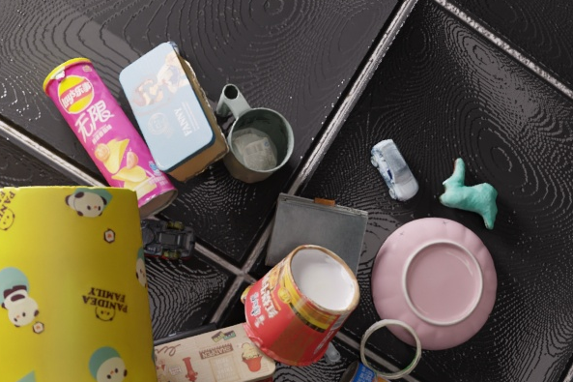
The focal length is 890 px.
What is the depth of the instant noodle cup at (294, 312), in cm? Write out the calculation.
Edges: (344, 261), (258, 348)
Actual size across the line of sight ≈ 16.1 cm
Apparent size = √((344 − 258)² + (348 − 261)²) = 122 px
Distance from the camera = focal length × actual size / apparent size = 890 × 16.1 / 122 = 117.5 cm
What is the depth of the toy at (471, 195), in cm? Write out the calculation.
Edges: (442, 182), (497, 211)
Actual size across the line of sight ≈ 9.0 cm
Apparent size = √((497 − 442)² + (211 − 182)²) = 62 px
Distance from the camera = focal length × actual size / apparent size = 890 × 9.0 / 62 = 129.2 cm
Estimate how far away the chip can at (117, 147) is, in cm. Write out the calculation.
Edges: (59, 64), (158, 212)
Actual size across the line of sight ≈ 22.7 cm
Apparent size = √((158 − 59)² + (212 − 64)²) = 178 px
Distance from the camera = focal length × actual size / apparent size = 890 × 22.7 / 178 = 113.5 cm
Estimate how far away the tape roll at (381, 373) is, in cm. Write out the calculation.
Edges: (358, 348), (422, 348)
Actual size across the line of sight ≈ 9.0 cm
Apparent size = 422 − 358 = 64 px
Distance from the camera = focal length × actual size / apparent size = 890 × 9.0 / 64 = 125.2 cm
